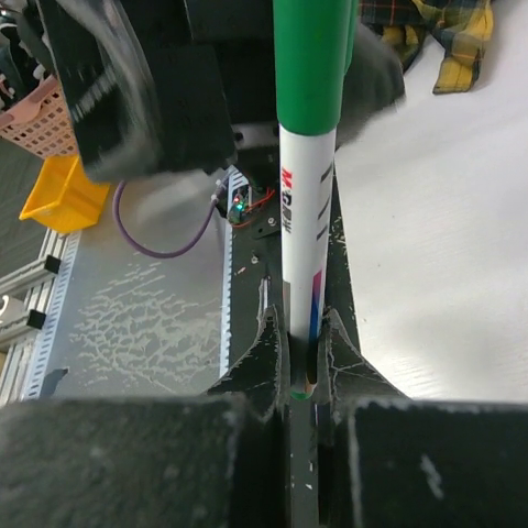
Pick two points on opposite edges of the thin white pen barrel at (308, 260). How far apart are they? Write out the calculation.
True span ≈ 1.0 cm
Opposite edges: (282, 260), (326, 260)
Span in pixels = 326 - 282 = 44 px
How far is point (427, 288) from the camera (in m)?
0.408
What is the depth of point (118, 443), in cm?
3.3
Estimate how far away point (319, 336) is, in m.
0.117
